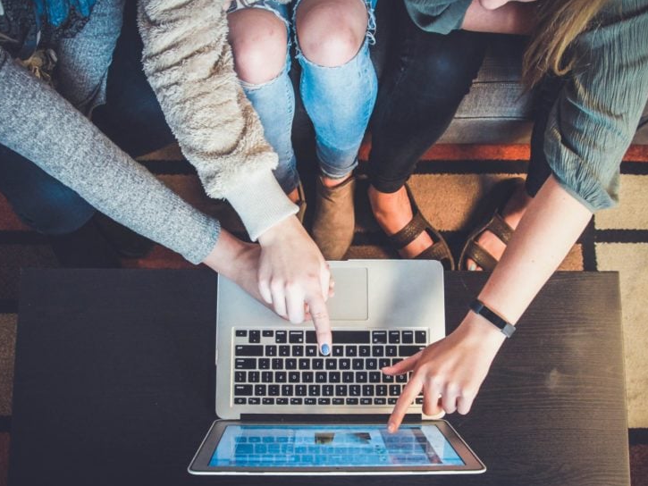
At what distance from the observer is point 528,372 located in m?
0.75

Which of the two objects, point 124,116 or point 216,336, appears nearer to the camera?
point 216,336

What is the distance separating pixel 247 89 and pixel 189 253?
0.28m

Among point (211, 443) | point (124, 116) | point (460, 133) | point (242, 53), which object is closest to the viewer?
point (211, 443)

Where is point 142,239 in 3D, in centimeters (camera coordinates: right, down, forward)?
(-45, -1, 128)

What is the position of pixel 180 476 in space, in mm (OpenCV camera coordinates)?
(-200, 326, 718)

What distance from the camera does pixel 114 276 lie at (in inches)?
30.2

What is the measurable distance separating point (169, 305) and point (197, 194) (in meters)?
0.64

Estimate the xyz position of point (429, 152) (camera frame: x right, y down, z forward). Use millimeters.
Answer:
(284, -244, 1387)

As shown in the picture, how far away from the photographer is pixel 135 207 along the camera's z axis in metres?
0.75

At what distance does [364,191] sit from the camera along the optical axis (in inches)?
52.8

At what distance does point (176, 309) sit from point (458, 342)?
0.41m

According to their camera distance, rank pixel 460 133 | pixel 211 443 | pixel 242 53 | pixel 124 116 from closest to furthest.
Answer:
pixel 211 443 < pixel 242 53 < pixel 124 116 < pixel 460 133

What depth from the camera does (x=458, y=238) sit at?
53.0 inches

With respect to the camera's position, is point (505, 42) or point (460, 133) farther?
point (460, 133)

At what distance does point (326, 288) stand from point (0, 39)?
0.62 meters

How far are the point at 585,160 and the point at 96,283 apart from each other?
0.73 metres

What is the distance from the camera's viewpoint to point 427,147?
1056 mm

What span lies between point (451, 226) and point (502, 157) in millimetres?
237

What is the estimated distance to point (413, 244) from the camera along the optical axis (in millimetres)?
1265

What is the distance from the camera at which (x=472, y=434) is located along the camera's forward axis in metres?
0.74

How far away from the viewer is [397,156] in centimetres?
105

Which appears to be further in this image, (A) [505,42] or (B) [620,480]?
(A) [505,42]
